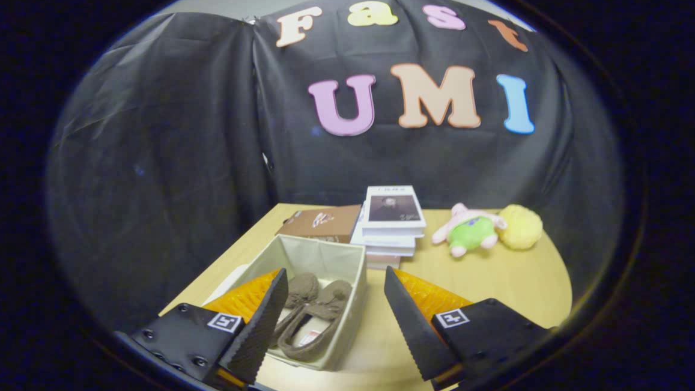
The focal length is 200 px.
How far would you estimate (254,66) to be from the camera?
79.0 cm

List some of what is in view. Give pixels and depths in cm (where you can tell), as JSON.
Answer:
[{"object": "yellow ball", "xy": [520, 225]}, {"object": "counter", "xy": [507, 287]}, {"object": "plush toy", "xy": [471, 231], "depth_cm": 45.6}, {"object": "brown booklet", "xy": [322, 223], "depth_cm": 62.1}, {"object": "box", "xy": [342, 311]}]

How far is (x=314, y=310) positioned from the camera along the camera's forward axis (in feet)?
1.138

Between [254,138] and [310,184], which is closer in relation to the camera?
[254,138]

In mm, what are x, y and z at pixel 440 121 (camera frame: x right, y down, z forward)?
(407, -367, 732)

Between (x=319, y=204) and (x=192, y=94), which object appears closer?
(x=192, y=94)

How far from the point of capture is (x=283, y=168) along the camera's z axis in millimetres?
1049

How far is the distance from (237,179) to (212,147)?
0.776 feet

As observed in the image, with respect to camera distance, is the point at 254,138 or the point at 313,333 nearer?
the point at 313,333

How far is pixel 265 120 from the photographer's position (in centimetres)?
92.8

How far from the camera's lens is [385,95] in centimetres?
75.6

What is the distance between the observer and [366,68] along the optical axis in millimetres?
714

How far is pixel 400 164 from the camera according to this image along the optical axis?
34.98 inches

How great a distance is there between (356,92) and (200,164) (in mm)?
770

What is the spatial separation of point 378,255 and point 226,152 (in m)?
0.800

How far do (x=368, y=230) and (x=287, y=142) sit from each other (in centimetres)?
77.2

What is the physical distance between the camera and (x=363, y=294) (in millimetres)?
351

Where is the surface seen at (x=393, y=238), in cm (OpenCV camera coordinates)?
(12.1, 12.8, 49.7)
